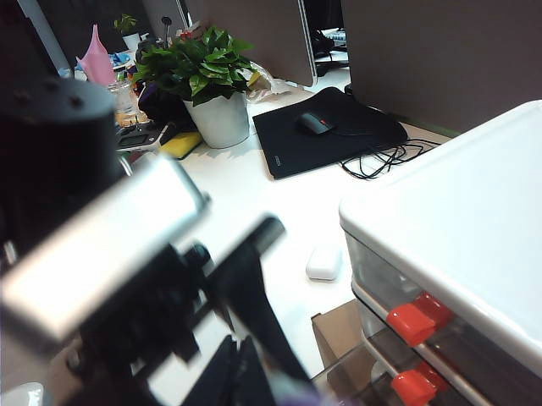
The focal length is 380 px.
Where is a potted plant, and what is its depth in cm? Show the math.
Pixel: (200, 71)
Opposite edges: (186, 105), (242, 40)
Apparent size = sqrt((242 - 186)^2 + (105 - 40)^2) = 86 px
Real size: about 19.5 cm
Distance from the camera = focal length * real size / apparent size = 380 * 19.5 / 86 = 86.2 cm
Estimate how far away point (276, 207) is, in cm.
67.8
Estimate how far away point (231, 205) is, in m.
0.724
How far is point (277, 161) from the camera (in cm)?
78.9
